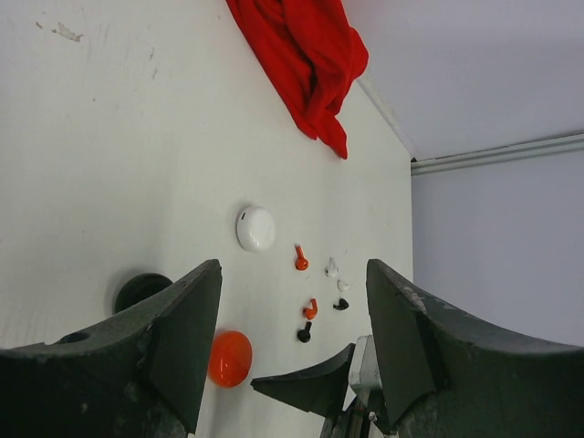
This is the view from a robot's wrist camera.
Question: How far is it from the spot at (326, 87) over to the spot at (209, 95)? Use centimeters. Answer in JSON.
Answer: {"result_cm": 16.6}

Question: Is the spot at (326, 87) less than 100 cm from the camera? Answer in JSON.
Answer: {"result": true}

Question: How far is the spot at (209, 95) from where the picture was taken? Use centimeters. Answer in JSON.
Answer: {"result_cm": 34.7}

